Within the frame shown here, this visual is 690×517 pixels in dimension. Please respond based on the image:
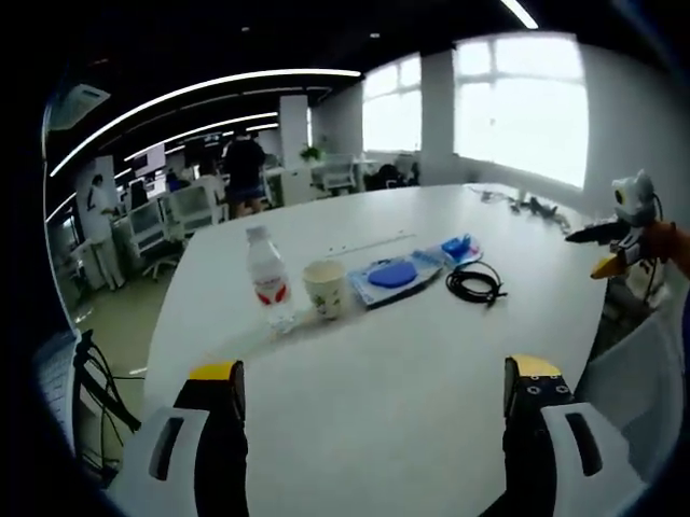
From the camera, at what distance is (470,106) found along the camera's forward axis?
6.992 feet

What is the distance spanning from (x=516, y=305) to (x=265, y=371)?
0.45 m

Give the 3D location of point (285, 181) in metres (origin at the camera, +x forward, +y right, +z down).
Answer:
(2.855, -1.137, -1.146)

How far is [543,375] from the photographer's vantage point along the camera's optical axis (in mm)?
73

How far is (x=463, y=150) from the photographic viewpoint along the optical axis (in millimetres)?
2510

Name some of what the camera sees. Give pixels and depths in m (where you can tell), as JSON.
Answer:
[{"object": "blue disc", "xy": [392, 276], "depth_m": 0.461}, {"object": "smaller blue packet", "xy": [460, 249], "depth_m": 0.545}, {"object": "water bottle", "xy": [265, 278]}, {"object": "coiled black cable", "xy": [474, 283]}, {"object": "paper cup", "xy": [325, 285], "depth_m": 0.330}]

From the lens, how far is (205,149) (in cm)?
217.1

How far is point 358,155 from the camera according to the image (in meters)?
3.53

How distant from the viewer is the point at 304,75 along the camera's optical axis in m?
3.55

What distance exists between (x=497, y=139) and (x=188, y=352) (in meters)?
2.97

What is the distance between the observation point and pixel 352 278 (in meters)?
0.44

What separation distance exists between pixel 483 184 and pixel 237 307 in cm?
182.0

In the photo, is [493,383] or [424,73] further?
[424,73]

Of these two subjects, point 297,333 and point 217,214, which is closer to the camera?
point 297,333

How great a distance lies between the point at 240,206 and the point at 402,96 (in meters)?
3.01

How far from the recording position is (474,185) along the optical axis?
5.016 ft

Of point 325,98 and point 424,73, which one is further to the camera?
point 325,98

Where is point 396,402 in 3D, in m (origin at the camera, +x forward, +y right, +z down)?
(0.238, 0.034, 0.165)
